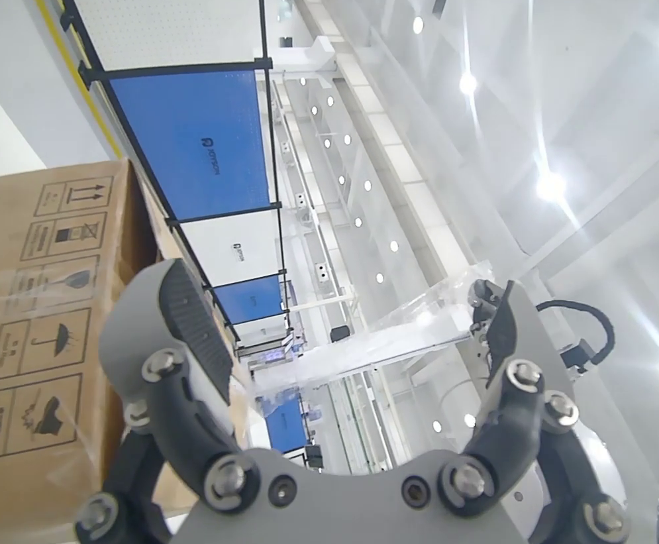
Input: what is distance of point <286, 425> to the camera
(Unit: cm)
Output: Around 648.9 cm.
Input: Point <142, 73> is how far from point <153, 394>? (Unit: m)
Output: approx 2.562 m
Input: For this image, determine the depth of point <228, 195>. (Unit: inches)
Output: The camera is 121.2 in from point <228, 195>.
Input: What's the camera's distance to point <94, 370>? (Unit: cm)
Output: 16.2 cm from the camera.
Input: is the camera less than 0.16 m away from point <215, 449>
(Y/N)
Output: Y.
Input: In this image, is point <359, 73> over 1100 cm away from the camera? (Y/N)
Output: N.
